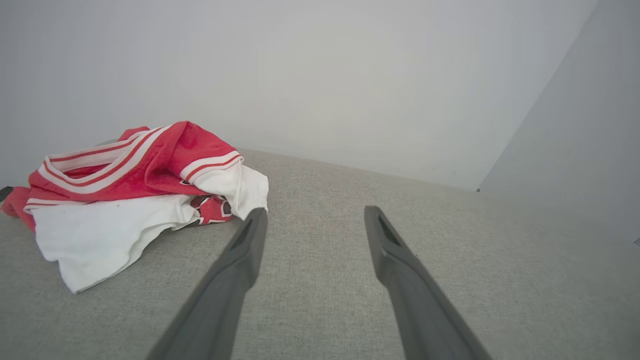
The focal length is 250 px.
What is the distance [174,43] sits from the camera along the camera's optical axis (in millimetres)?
488

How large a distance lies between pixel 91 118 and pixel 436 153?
0.844 meters

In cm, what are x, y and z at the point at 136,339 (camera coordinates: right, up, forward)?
(-12.6, -11.7, 16.7)

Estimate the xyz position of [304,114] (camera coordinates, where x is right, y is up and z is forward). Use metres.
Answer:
(-0.029, 0.135, 0.581)

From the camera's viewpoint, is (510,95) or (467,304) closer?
(467,304)

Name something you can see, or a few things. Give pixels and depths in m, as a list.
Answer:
- garment (135, 190): 0.241 m

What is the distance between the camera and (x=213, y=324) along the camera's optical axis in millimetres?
60

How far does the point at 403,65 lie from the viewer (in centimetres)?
53.2

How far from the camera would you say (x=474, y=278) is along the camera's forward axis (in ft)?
0.866

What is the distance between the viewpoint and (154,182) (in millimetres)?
243

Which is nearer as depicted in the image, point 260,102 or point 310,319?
point 310,319

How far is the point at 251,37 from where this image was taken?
488mm

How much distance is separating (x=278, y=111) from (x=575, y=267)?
1.892 feet

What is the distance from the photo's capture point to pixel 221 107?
22.17 inches

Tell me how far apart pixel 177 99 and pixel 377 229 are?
1.955 feet

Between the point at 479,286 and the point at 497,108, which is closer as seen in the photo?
the point at 479,286

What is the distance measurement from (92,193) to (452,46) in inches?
25.26

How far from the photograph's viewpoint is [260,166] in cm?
38.4
